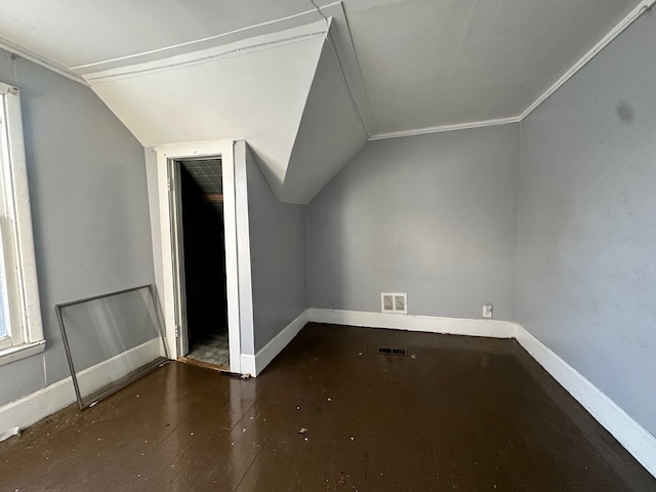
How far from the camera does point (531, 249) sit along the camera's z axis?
2.32 metres

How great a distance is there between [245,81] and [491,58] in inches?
59.0

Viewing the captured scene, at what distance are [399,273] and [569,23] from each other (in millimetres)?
2159

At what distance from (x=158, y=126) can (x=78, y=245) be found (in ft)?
3.29

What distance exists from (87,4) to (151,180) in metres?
1.28

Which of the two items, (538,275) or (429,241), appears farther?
(429,241)

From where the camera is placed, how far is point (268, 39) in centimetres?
134

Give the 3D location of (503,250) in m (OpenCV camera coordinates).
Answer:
(1.75, 0.05, 2.60)

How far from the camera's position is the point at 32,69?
153 cm

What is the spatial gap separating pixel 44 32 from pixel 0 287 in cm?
138

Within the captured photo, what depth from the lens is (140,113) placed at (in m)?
1.89

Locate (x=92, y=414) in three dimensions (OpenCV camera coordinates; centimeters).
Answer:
(-148, 106, 164)

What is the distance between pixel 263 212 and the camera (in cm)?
222

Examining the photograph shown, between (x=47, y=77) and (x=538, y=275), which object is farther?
(x=538, y=275)

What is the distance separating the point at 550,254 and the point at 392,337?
1.55 meters

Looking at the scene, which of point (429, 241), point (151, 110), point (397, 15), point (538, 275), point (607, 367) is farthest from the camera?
point (429, 241)

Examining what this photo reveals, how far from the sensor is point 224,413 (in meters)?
1.64

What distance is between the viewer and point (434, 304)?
9.18ft

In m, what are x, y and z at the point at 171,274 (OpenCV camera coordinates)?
(-1.35, 0.24, 2.24)

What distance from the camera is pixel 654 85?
1207 millimetres

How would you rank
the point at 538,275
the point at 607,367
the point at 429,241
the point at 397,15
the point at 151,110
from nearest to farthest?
the point at 397,15
the point at 607,367
the point at 151,110
the point at 538,275
the point at 429,241

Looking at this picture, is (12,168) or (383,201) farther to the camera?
(383,201)

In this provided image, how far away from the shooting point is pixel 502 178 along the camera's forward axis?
2553 mm
